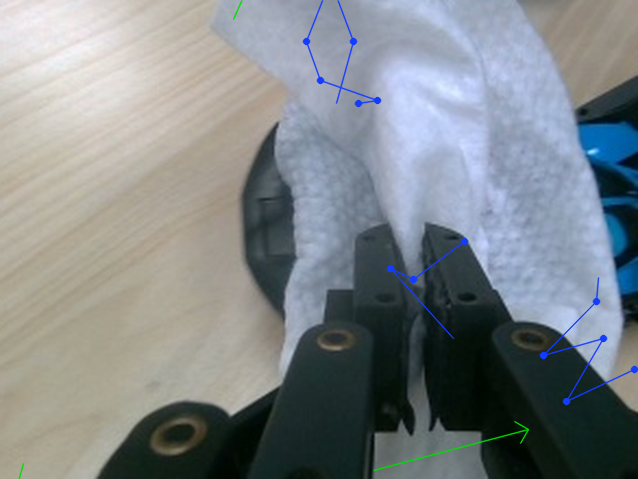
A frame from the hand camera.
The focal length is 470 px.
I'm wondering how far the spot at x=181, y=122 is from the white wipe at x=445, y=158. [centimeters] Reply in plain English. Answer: From the white wipe at x=445, y=158 to the spot at x=181, y=122 it is 11.8 centimeters.
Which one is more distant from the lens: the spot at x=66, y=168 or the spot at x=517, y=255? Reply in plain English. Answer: Of the spot at x=66, y=168 and the spot at x=517, y=255, the camera is farther from the spot at x=66, y=168.
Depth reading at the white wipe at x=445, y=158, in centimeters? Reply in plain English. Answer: In this image, the depth of the white wipe at x=445, y=158 is roughly 9.7 centimeters.
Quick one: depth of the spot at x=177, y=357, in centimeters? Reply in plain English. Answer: The spot at x=177, y=357 is at a depth of 13.6 centimeters.
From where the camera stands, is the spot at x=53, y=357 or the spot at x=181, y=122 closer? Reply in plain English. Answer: Measured from the camera, the closer of the spot at x=53, y=357 and the spot at x=181, y=122 is the spot at x=53, y=357.
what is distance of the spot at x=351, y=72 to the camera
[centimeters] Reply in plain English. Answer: The camera sees the spot at x=351, y=72 at a depth of 10.4 centimeters.
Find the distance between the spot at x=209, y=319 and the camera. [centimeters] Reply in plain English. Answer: The range from the camera to the spot at x=209, y=319 is 14.2 centimeters.
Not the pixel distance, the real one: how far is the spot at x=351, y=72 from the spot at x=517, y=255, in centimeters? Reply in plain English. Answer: The 3D distance between the spot at x=351, y=72 and the spot at x=517, y=255 comes to 5.5 centimeters.
